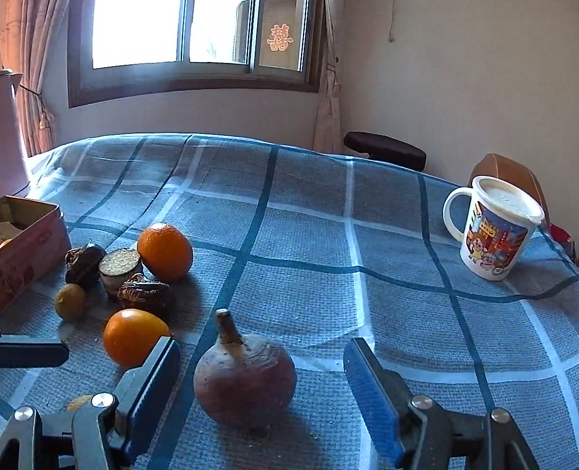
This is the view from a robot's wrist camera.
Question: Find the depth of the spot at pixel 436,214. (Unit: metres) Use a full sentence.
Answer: The spot at pixel 436,214 sits 0.357 metres from the camera.

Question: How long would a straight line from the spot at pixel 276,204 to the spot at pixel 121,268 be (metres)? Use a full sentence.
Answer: distance from the spot at pixel 276,204 to the spot at pixel 121,268 is roughly 0.206 metres

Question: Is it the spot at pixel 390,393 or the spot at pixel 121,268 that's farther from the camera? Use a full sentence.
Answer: Seen from the camera, of the spot at pixel 390,393 and the spot at pixel 121,268 the further one is the spot at pixel 121,268.

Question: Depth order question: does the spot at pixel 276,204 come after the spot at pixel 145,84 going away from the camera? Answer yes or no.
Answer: No.

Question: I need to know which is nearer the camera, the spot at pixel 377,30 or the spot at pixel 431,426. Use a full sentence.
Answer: Checking the spot at pixel 377,30 against the spot at pixel 431,426, the one with less depth is the spot at pixel 431,426.

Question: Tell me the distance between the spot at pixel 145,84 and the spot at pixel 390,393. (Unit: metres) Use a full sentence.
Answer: Between the spot at pixel 145,84 and the spot at pixel 390,393, the distance is 1.428 metres.

